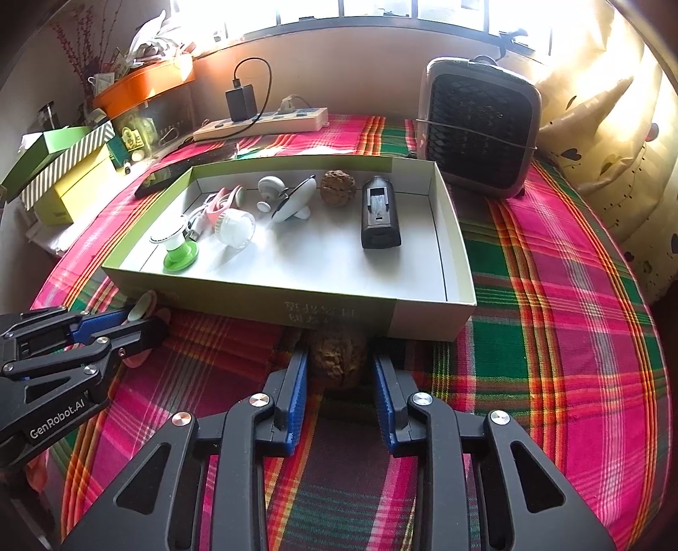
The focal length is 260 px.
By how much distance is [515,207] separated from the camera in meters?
0.216

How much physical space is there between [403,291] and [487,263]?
0.073 m

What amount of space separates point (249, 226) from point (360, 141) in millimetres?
231

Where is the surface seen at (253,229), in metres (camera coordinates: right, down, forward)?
(-0.062, -0.040, 0.184)

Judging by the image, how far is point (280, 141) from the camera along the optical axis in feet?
1.122

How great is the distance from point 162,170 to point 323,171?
11.26 inches

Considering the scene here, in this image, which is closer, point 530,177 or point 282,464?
point 282,464

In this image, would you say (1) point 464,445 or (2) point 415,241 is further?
(2) point 415,241

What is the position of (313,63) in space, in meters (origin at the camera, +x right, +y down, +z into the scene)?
(-0.048, -0.449, 0.388)

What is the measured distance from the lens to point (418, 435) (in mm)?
67

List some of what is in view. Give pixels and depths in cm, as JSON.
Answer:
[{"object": "black charger", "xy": [240, 103], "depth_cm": 35.3}, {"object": "walnut", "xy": [337, 360], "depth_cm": 10.5}, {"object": "plaid tablecloth", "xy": [551, 297], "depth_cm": 14.3}, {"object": "white power strip", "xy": [263, 123], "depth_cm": 36.1}, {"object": "box", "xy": [382, 316], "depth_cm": 11.8}, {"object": "small grey fan heater", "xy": [479, 127], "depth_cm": 17.4}]

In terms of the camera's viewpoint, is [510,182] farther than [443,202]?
Yes

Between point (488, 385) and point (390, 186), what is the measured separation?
155mm

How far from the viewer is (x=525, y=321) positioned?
0.134 metres

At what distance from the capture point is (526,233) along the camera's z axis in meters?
0.188

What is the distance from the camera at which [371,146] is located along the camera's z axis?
0.310m

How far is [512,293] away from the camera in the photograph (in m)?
0.148

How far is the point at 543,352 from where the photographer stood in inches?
4.69
